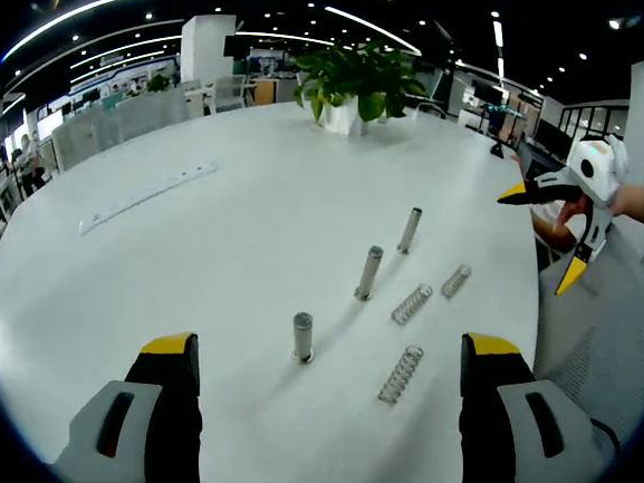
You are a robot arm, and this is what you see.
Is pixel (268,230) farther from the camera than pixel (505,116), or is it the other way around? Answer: pixel (505,116)
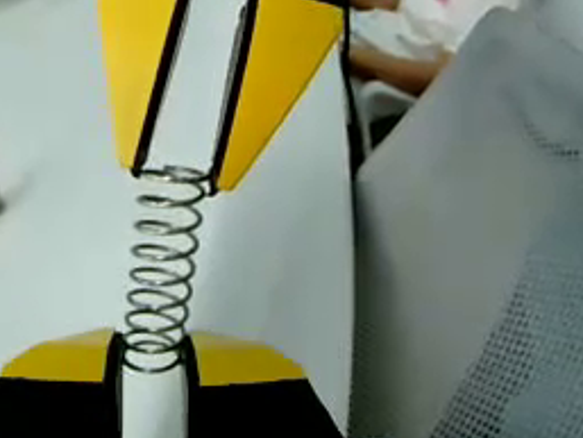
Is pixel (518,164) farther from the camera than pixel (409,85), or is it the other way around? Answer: pixel (409,85)
